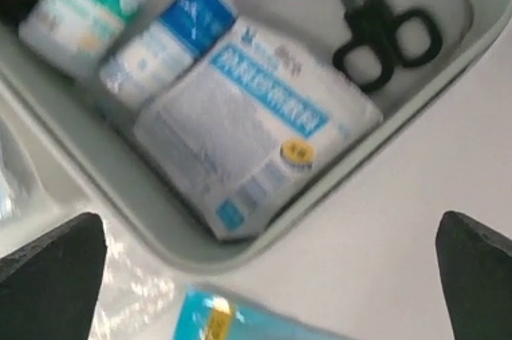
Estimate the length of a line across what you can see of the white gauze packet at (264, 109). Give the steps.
True span ≈ 10.8 cm
Endpoints: (178, 190), (320, 59)
Span in the image = √((320 − 178)² + (190 − 59)²) = 193 px
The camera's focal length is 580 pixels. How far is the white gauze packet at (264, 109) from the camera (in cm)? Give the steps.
Depth = focal length × true span / span in the image = 580 × 10.8 / 193 = 32.5 cm
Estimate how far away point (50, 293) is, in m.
0.112
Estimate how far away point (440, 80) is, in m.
0.259
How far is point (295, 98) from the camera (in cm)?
32.0
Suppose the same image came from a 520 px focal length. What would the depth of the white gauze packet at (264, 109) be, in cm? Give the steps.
Depth = focal length × true span / span in the image = 520 × 10.8 / 193 = 29.1 cm
